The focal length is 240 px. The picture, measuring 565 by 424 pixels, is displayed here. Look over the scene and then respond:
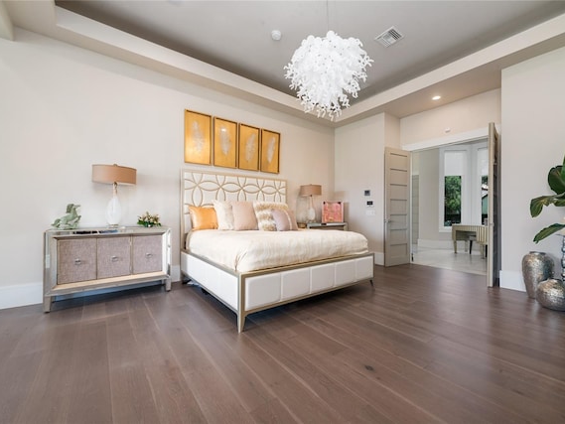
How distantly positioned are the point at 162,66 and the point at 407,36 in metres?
3.43

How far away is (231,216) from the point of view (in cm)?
368

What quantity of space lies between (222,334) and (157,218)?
6.72ft

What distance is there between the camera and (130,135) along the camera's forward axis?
355cm

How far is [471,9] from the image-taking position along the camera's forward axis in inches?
108

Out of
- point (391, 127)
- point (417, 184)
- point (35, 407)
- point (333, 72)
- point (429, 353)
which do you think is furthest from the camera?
point (417, 184)

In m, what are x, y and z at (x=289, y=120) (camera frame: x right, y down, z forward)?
(0.17, -1.94, 5.19)

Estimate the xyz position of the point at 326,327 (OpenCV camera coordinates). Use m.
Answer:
(0.43, 1.09, 2.30)

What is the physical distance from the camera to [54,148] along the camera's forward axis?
3.13 meters

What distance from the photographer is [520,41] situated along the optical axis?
289cm

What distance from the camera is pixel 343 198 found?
5.79 m

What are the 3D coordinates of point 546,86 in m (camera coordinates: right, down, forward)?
(3.46, -1.63, 2.98)

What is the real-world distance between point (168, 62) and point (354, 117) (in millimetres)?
3588

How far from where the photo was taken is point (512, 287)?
3.27 m

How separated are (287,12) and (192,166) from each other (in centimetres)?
252

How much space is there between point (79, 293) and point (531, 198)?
607 centimetres

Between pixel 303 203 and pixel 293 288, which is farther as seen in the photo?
pixel 303 203

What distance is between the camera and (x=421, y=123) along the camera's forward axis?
16.0 feet

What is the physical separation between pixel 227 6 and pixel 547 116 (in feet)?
13.9

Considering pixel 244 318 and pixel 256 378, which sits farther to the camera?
pixel 244 318

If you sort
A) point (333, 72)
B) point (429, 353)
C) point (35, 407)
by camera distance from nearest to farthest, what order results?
point (35, 407), point (429, 353), point (333, 72)

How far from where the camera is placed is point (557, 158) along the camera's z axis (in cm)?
291

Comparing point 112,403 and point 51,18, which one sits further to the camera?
point 51,18
